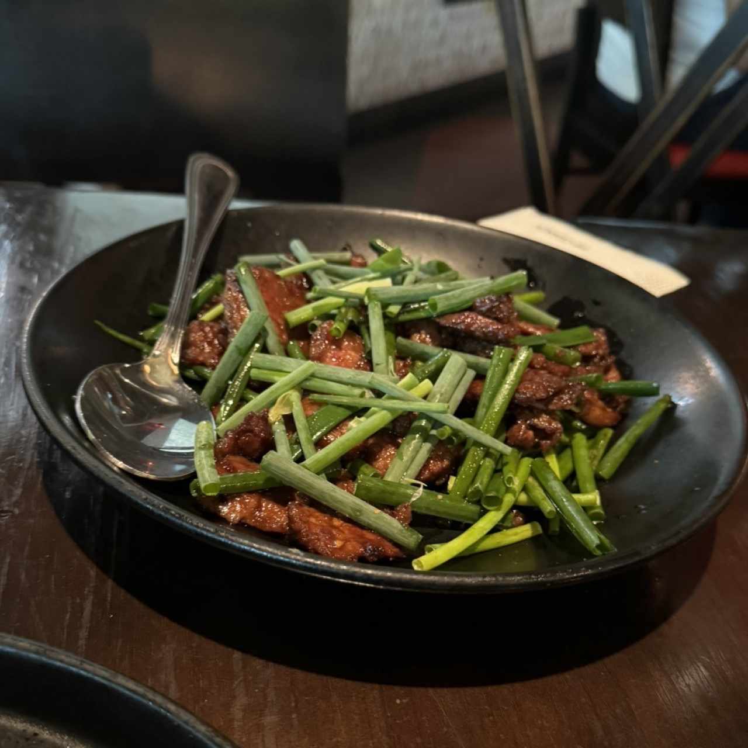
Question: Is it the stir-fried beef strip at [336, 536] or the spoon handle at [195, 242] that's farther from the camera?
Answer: Farther: the spoon handle

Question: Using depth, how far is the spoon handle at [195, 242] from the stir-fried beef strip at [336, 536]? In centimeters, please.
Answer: Somewhere around 16.1 cm.

